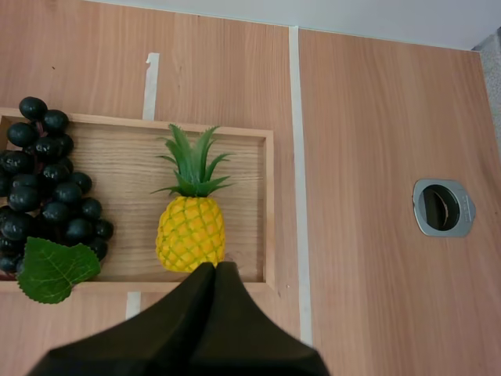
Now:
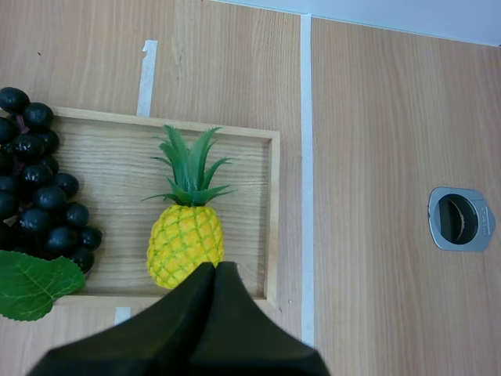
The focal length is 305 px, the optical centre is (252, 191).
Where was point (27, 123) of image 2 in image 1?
[46, 128]
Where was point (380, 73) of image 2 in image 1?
[363, 76]
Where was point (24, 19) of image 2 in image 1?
[40, 38]
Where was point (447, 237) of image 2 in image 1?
[432, 225]
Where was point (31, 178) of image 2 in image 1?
[51, 176]
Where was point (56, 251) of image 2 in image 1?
[74, 240]
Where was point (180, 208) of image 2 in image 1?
[185, 199]
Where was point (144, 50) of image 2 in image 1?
[147, 62]
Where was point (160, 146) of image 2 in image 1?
[166, 144]
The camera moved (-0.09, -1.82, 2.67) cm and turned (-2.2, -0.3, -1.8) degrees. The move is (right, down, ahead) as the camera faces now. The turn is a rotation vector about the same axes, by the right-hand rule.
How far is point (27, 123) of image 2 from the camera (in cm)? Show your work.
Same point in image 1: (46, 128)
Lens distortion: small
Without the rotation = (46, 128) rotated by (2.2, 0.3, 1.8) degrees = (49, 109)
Parallax in x = 49 - 27 = 22 px
Pixels from centre = 49 - 252 = -203 px
Depth = (focal length * move right - pixels from centre * move ahead) / parallax = (305 * (-0.09) - (-203) * 2.67) / 22 = (-27.45 - (-542.01)) / 22 = 514.56 / 22 = 23.4 cm
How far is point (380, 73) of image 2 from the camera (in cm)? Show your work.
Same point in image 1: (363, 76)
Lens distortion: small
Without the rotation = (363, 76) rotated by (2.2, 0.3, 1.8) degrees = (370, 66)
Parallax in x = 370 - 380 = -10 px
Pixels from centre = 370 - 252 = 118 px
Depth = (focal length * move right - pixels from centre * move ahead) / parallax = (305 * (-0.09) - 118 * 2.67) / (-10) = (-27.45 - 315.06) / (-10) = -342.51 / (-10) = 34.3 cm
